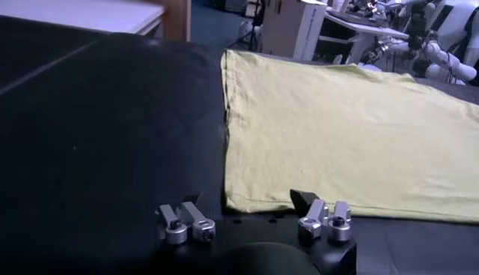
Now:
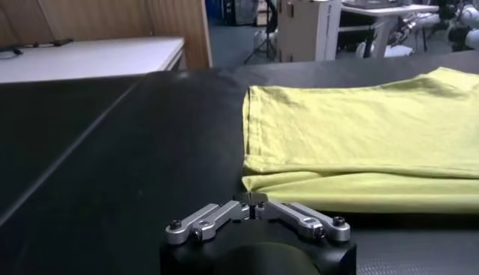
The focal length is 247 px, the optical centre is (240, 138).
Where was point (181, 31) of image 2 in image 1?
[163, 0]
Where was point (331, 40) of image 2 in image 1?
[310, 45]
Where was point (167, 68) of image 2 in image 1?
[139, 32]
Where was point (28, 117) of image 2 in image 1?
out of view
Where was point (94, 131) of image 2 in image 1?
[38, 77]
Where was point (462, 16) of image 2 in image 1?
[426, 49]
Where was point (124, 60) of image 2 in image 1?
[92, 14]
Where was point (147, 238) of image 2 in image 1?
[71, 195]
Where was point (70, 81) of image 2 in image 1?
[21, 19]
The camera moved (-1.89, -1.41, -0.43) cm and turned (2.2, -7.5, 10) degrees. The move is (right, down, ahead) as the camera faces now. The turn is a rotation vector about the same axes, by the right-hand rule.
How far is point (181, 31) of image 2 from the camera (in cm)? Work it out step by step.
Same point in image 1: (163, 0)
Lens distortion: small
With the camera's turn undone = (163, 0) rotated by (-2.2, 7.5, -10) degrees = (178, 29)
Parallax in x = 178 − 181 = -3 px, too small to triangulate
Depth ≈ 116.6 cm
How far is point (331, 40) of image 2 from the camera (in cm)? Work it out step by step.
Same point in image 1: (310, 45)
Lens distortion: small
With the camera's turn undone = (310, 45) rotated by (-2.2, 7.5, -10) degrees = (328, 38)
Parallax in x = 328 − 331 = -3 px, too small to triangulate
Depth ≈ 123.2 cm
